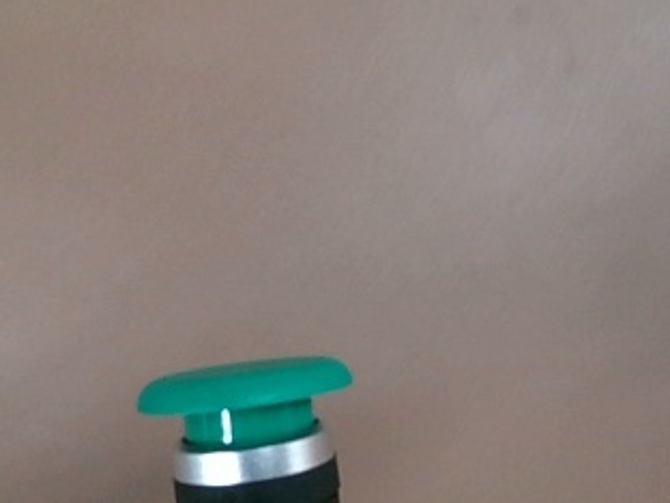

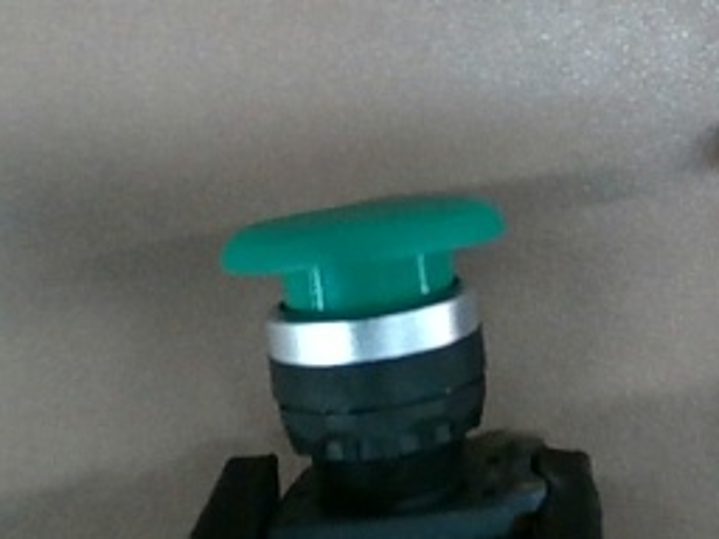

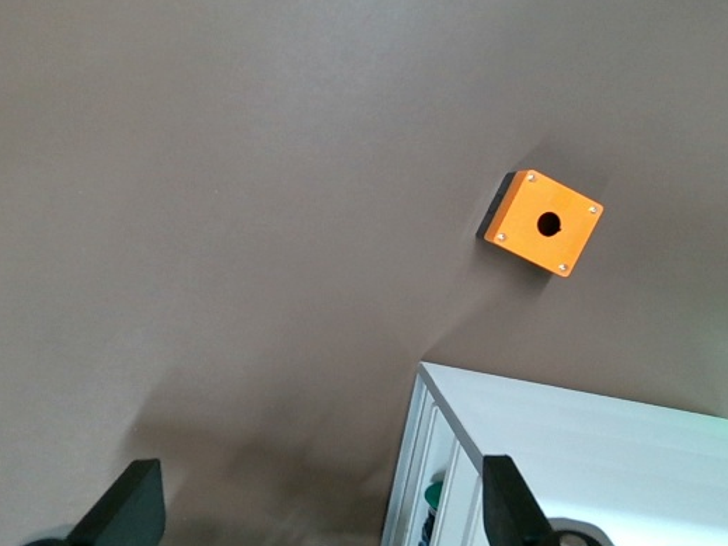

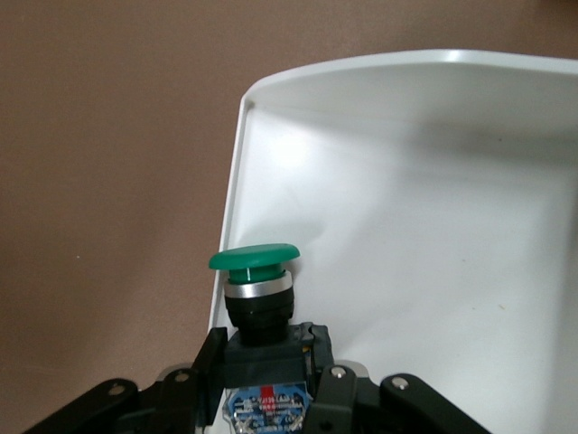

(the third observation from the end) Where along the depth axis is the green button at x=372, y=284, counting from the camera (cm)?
around 14.5 cm
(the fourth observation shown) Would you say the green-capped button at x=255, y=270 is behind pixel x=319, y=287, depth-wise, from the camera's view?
no
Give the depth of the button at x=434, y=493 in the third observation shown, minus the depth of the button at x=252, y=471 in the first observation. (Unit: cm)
30.1 cm
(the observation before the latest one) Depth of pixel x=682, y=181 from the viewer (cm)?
around 54.5 cm
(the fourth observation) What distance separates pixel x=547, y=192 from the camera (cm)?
around 15.9 cm
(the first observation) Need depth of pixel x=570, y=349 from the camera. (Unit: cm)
around 37.5 cm
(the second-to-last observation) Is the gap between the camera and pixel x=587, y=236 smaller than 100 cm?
yes
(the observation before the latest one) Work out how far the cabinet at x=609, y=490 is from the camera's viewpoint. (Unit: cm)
around 31.8 cm
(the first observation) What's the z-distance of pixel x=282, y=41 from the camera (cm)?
around 38.5 cm
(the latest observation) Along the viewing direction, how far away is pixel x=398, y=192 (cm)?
around 16.6 cm
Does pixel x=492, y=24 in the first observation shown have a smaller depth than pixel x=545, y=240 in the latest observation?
no
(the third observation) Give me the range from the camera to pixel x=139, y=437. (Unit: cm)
around 55.3 cm
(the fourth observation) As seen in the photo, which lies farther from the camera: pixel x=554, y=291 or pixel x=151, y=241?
pixel x=151, y=241
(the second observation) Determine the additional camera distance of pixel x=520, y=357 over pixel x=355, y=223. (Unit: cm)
around 2.5 cm
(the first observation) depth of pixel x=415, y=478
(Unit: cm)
around 37.4 cm
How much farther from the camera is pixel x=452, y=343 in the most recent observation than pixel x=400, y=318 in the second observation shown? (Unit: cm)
2.2 cm
